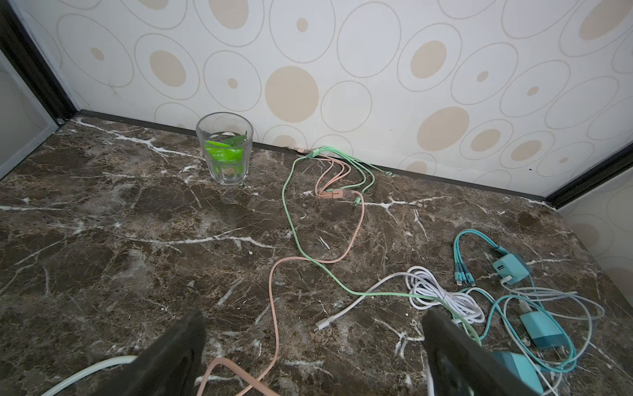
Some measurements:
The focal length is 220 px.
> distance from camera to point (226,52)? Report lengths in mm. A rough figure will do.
approx. 378 millimeters
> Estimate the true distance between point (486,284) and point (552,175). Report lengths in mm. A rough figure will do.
approx. 413 millimeters
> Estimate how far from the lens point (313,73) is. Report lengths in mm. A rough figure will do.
approx. 404 millimeters
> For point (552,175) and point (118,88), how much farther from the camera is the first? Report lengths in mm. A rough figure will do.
approx. 155 millimeters
